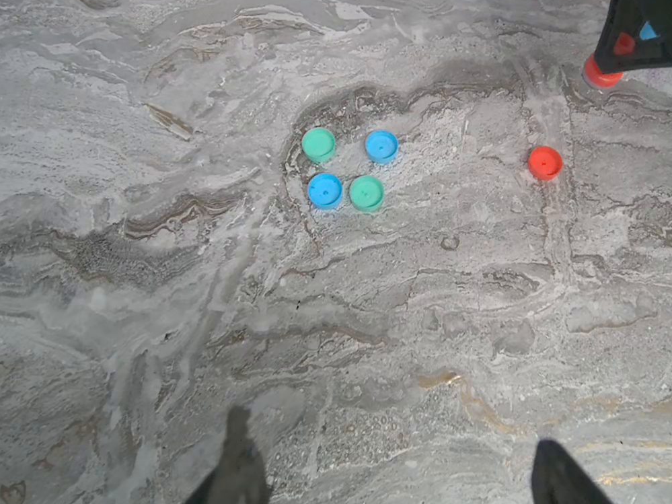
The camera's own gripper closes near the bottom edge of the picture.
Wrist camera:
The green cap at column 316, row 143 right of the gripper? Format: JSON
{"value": false}
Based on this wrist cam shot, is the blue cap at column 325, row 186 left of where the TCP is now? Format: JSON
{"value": true}
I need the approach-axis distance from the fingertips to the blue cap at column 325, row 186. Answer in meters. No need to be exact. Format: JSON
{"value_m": 0.25}
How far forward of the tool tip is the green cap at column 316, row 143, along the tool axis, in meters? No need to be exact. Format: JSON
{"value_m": 0.28}
